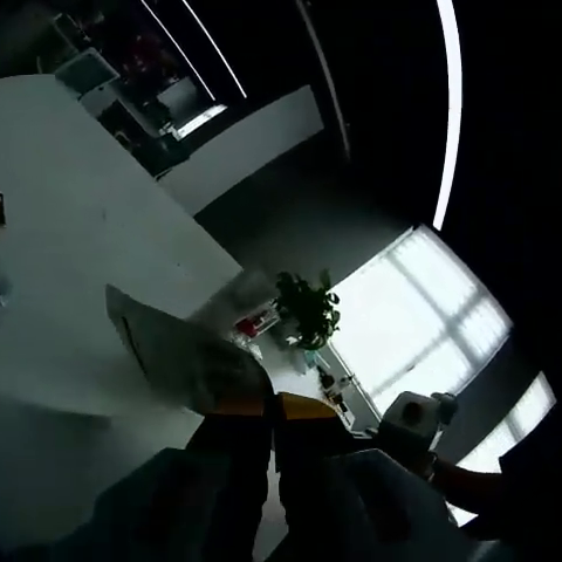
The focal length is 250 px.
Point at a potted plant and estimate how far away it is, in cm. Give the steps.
Pixel: (303, 305)
Opposite edges: (306, 282), (308, 350)
Size in pixels = √((308 - 306)² + (350 - 282)²) = 68 px
Actual size ≈ 31.3 cm
Distance from the camera = focal length × actual size / size in pixels = 250 × 31.3 / 68 = 115.1 cm
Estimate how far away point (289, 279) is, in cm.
111.2
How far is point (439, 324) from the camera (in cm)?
202.8
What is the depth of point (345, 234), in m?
2.865
